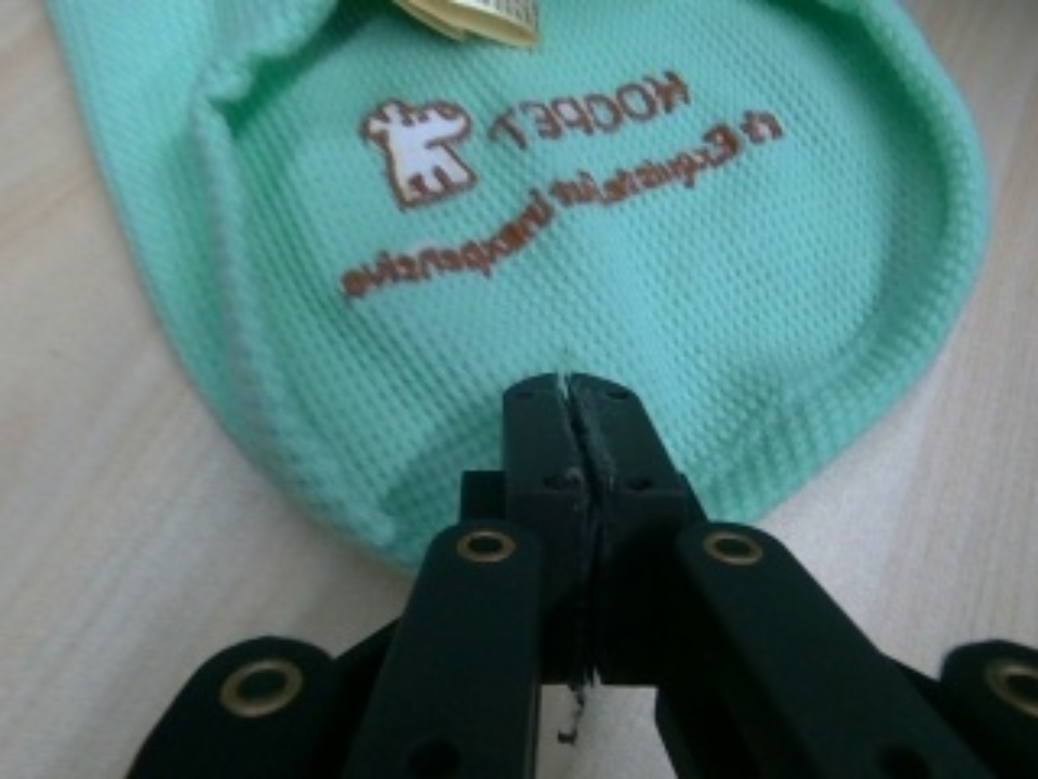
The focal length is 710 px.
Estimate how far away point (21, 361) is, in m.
0.112
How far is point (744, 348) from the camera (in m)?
0.109
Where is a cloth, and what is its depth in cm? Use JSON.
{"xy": [579, 209], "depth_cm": 11.0}
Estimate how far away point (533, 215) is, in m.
0.110
